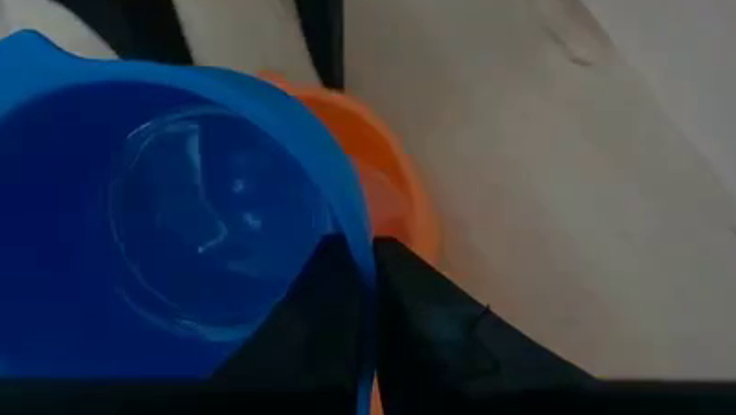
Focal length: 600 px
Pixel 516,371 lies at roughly 6 cm from the camera.
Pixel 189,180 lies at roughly 13 cm from the camera.
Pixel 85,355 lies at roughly 12 cm from the camera.
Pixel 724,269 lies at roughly 18 cm from the camera.
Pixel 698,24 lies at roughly 19 cm from the camera.
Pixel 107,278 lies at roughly 13 cm from the camera.
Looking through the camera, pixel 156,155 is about 13 cm away.
